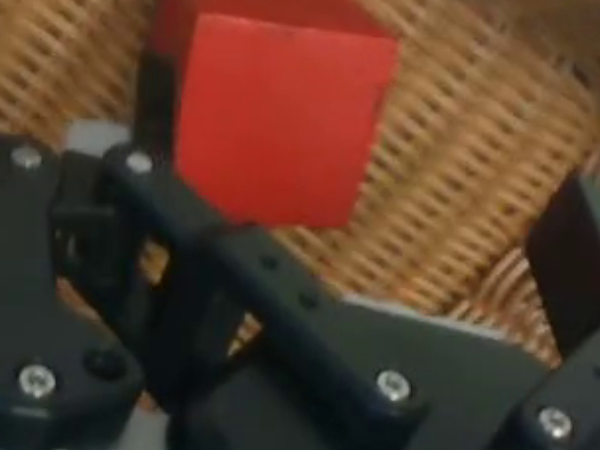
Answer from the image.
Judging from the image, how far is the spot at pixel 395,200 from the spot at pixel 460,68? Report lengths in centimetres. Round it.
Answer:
roughly 4 centimetres
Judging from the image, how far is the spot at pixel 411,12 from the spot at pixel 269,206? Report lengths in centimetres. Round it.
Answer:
roughly 8 centimetres
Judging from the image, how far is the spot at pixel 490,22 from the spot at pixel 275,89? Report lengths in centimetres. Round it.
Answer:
roughly 9 centimetres
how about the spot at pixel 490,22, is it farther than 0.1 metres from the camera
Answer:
Yes
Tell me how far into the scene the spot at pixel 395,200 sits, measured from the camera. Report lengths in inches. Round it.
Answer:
Roughly 14 inches from the viewpoint.
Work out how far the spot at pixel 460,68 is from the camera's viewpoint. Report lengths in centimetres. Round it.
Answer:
That's 35 centimetres.
